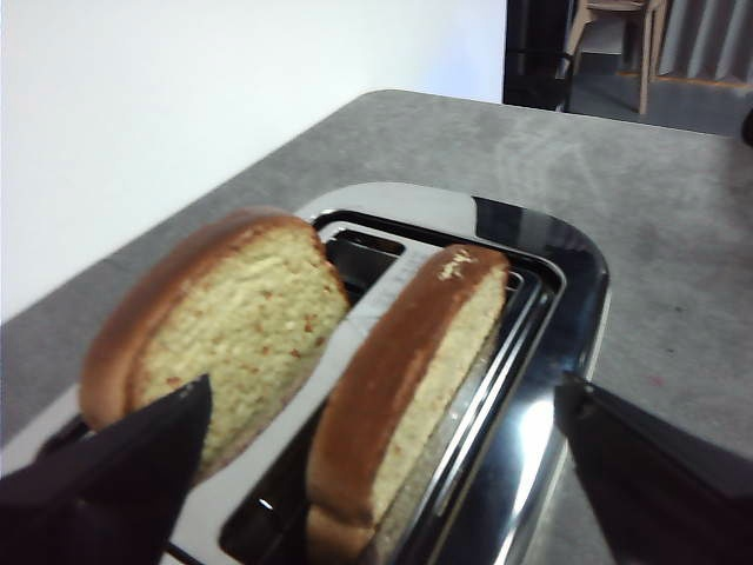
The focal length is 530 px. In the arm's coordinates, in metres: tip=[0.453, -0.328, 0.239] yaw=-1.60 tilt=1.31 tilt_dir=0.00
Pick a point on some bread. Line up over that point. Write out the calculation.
Bread: at (406, 377)
Spot straight below the gripper: (384, 390)
Gap right in the image ≈ 0.006 m
Gap up in the image ≈ 0.002 m
Image right, in the arm's axes = (cos(yaw), sin(yaw)) = (cos(-1.60), sin(-1.60)) = (-0.029, -1.000)
Image up, in the arm's axes = (-sin(yaw), cos(yaw)) = (1.000, -0.029)
Move = gap right * image right + gap up * image up = 0.006 * (-0.029, -1.000) + 0.002 * (1.000, -0.029) = (0.002, -0.006) m
Goal = tip + move = (0.453, -0.328) + (0.002, -0.006) = (0.455, -0.334) m
Length of the move = sqrt(0.002^2 + (-0.006)^2) = 0.006 m
Lined up already (within 0.02 m)? 0.006 < 0.02, so yes
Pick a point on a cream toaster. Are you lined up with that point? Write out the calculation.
Cream toaster: at (553, 354)
Spot straight below the gripper: (384, 390)
Gap right in the image ≈ 0.055 m
Gap up in the image ≈ 0.043 m
Image right, in the arm's axes = (cos(yaw), sin(yaw)) = (cos(-1.60), sin(-1.60)) = (-0.029, -1.000)
Image up, in the arm's axes = (-sin(yaw), cos(yaw)) = (1.000, -0.029)
Move = gap right * image right + gap up * image up = 0.055 * (-0.029, -1.000) + 0.043 * (1.000, -0.029) = (0.041, -0.056) m
Goal = tip + move = (0.453, -0.328) + (0.041, -0.056) = (0.494, -0.384) m
Length of the move = sqrt(0.041^2 + (-0.056)^2) = 0.069 m
Lined up (within 0.02 m)? 0.069 >= 0.02, so no
